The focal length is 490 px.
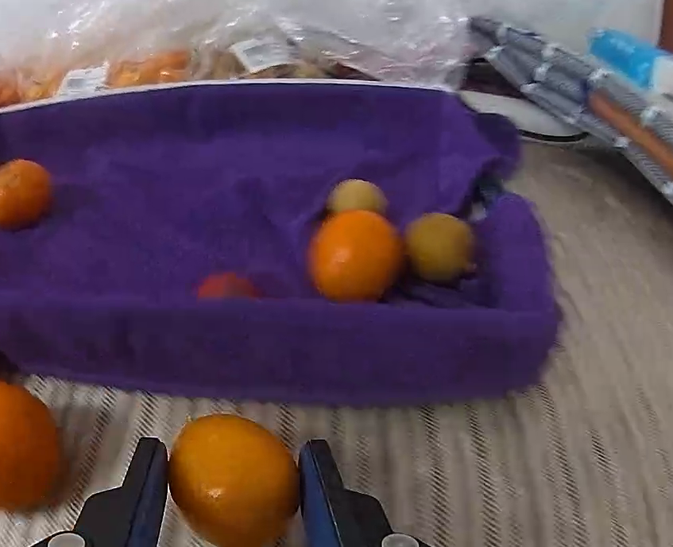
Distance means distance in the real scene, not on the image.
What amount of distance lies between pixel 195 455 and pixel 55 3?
0.486 meters

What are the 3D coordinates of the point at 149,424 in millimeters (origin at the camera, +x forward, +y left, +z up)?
(149, 61, -50)

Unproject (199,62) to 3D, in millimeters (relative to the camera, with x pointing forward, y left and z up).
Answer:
(363, 104, 175)

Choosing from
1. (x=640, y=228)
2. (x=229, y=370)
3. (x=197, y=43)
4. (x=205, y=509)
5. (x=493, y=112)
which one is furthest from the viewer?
(x=197, y=43)

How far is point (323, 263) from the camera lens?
0.175m

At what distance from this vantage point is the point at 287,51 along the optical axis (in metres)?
0.365

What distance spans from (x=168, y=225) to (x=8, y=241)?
95mm

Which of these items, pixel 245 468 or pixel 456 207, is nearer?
pixel 245 468

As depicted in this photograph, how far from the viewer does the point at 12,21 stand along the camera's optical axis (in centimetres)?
38.5

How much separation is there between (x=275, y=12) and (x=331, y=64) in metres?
0.070

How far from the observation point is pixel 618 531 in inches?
4.94

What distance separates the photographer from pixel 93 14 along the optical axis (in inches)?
14.87

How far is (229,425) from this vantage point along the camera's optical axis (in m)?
0.105

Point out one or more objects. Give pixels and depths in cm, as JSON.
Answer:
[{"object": "purple terry towel", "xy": [247, 336], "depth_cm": 14.3}]

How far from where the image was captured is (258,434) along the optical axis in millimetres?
105

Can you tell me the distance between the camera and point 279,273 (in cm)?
20.0

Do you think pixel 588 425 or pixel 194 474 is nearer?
pixel 194 474

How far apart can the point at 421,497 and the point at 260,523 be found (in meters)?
0.061
